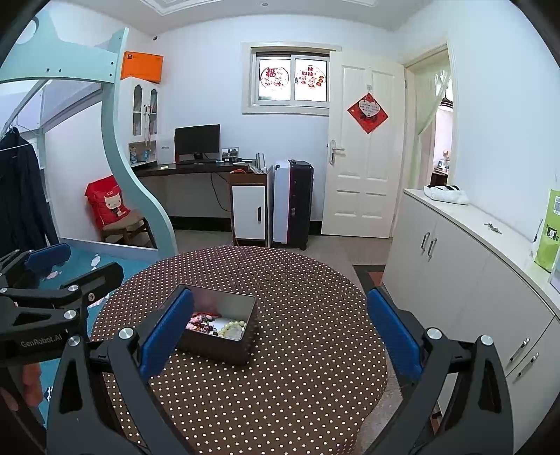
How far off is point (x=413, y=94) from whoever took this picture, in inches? It's roughly 64.5 inches from the lens.
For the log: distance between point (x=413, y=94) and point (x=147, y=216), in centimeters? I get 255.4 centimeters.
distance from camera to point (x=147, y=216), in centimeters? The depth is 83.0 centimeters.
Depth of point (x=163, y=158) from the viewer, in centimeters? That's 208.8 centimeters.
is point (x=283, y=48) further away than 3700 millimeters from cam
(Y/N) N
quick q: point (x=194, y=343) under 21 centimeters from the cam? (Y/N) N
